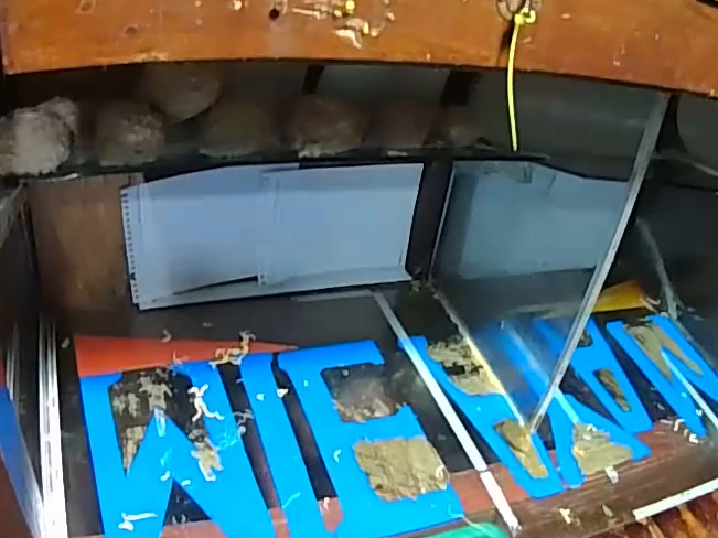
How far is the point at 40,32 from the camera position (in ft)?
0.83

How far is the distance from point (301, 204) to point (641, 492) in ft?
1.72

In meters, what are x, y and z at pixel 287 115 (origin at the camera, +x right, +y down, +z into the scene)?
(-0.067, -0.149, 0.647)

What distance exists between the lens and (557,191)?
930mm

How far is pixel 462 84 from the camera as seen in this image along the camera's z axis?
783 millimetres

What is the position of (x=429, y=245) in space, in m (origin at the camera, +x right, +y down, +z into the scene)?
(0.095, -0.032, 0.918)

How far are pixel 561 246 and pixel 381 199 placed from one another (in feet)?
0.94

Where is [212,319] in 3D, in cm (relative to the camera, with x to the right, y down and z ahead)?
(-17.3, 6.0, 79.6)

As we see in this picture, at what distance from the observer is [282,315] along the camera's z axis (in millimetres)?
831

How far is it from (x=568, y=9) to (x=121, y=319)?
2.090ft

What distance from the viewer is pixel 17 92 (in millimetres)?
580

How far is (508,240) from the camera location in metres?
0.94

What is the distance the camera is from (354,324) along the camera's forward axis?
83.3cm

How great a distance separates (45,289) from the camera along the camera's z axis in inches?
29.15

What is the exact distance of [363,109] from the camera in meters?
0.72
